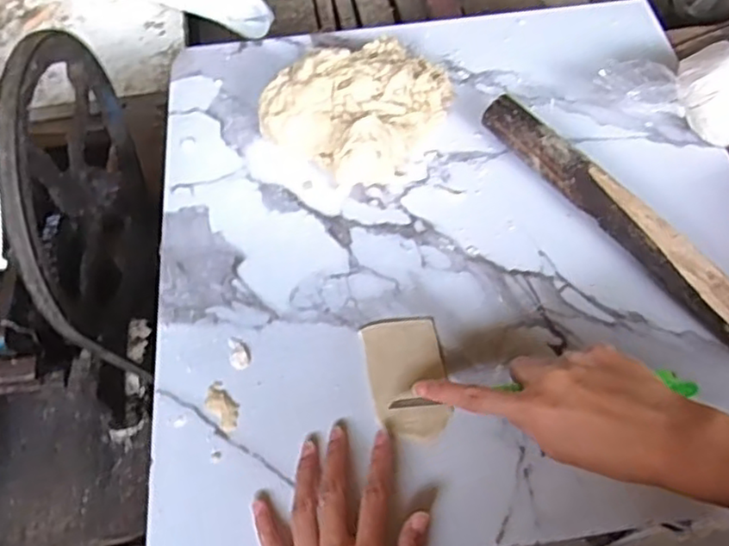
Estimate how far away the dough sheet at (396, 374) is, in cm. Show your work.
Opposite edges: (394, 318), (418, 441)
True size ≈ 9.0 cm
Apparent size = √((418 - 394)² + (441 - 318)²) = 125 px
Focal length ≈ 650 px
Distance = focal length × true size / apparent size = 650 × 9.0 / 125 = 46.8 cm
